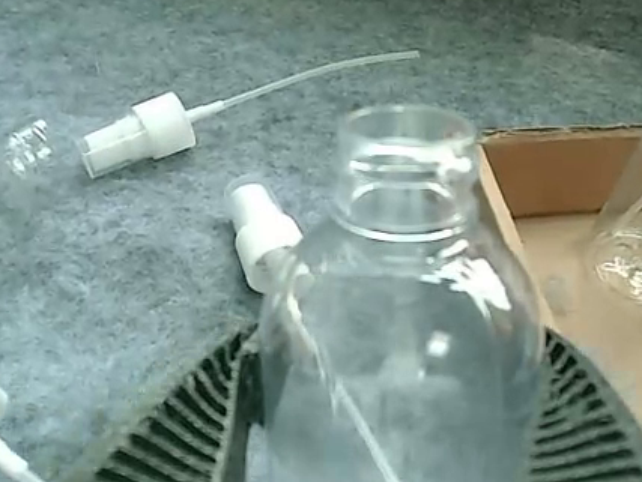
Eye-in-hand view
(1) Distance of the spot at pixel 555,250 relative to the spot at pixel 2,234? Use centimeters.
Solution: Roughly 19.9 cm.
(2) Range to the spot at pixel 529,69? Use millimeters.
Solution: Roughly 325 mm.
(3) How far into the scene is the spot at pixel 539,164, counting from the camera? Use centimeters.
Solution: Roughly 23.9 cm.
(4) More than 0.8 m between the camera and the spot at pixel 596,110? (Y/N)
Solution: N.
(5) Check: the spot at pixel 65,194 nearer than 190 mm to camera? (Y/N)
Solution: N.
